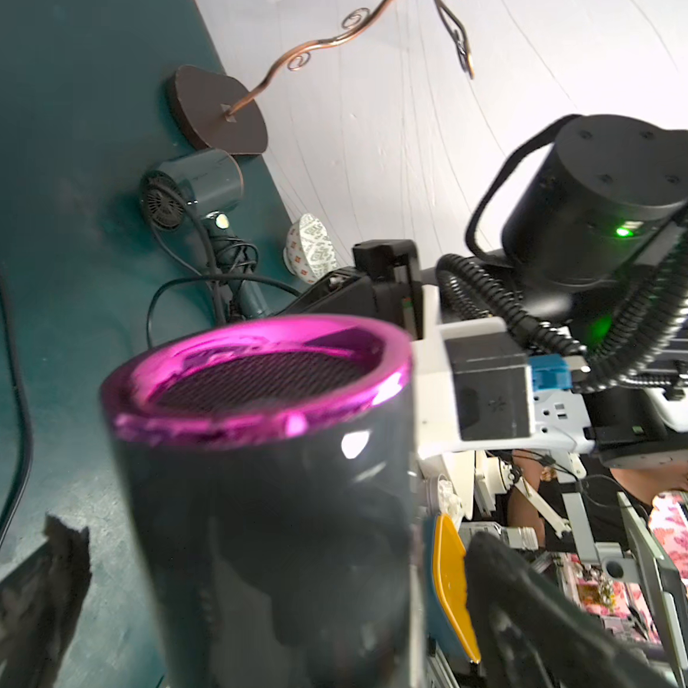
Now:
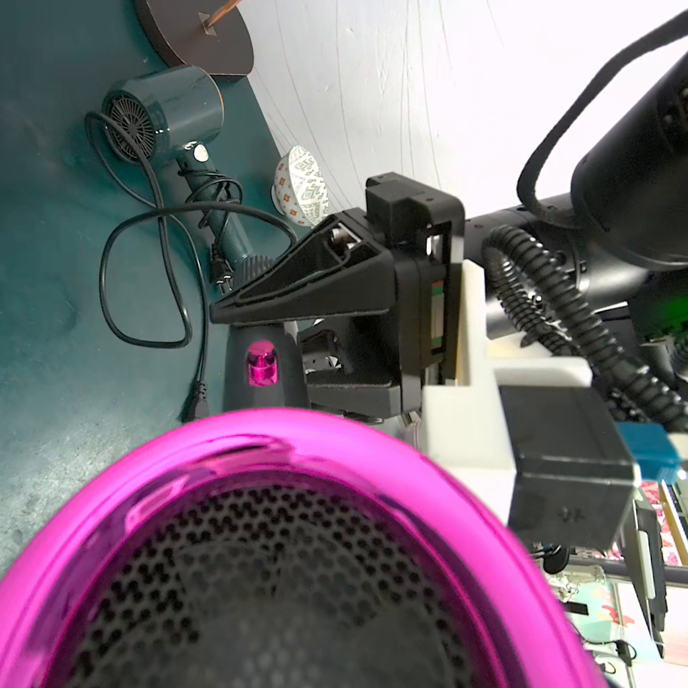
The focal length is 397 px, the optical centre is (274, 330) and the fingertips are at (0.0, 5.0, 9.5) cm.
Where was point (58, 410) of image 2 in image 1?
[89, 451]
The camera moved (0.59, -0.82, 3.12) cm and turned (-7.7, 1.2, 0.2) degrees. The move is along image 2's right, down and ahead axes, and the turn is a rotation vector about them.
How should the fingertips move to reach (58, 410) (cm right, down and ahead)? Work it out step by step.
Match in image 1: (89, 451)
Lens distortion: small
Corrected for the turn = (89, 451) rotated by (7.7, -1.2, -0.2) degrees = (85, 396)
Shift in x = 85 - 58 = 27 px
Pixels from centre = 85 - 274 = -189 px
Depth = (focal length * move right - pixels from centre * move ahead) / shift = (397 * 0.59 - (-189) * 3.12) / 27 = (234.23 - (-589.68)) / 27 = 823.91 / 27 = 30.5 cm
Right of the camera: about -16.6 cm
Down from the camera: about 5.8 cm
Offset = (right, down, depth) - fingertips = (-16.6, 5.8, 30.5) - (0.0, 5.0, 9.5) = (-16.6, 0.8, 21.0) cm
Between the fingers? no
